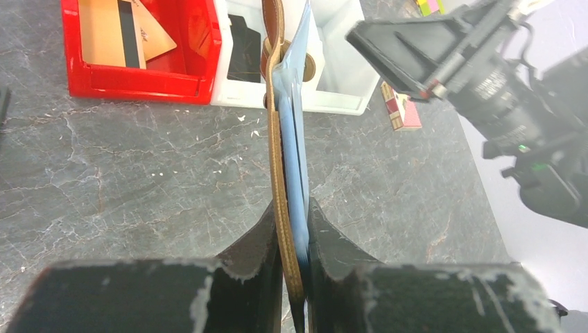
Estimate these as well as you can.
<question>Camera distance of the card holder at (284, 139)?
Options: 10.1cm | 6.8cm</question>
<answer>10.1cm</answer>
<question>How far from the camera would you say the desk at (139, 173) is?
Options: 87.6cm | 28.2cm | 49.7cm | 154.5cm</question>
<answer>28.2cm</answer>
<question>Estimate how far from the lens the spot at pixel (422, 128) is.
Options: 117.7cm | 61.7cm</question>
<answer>61.7cm</answer>
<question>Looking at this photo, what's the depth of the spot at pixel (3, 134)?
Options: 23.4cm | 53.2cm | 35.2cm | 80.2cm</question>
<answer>23.4cm</answer>
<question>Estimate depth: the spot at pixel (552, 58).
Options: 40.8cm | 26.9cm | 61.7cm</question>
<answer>61.7cm</answer>
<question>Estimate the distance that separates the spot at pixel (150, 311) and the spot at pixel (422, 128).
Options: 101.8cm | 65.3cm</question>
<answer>65.3cm</answer>
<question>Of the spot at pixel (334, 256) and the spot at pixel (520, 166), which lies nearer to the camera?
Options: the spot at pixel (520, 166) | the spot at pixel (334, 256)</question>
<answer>the spot at pixel (334, 256)</answer>
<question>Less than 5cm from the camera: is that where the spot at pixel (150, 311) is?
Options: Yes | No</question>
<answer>Yes</answer>
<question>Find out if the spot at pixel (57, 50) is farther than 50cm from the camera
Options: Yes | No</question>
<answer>No</answer>
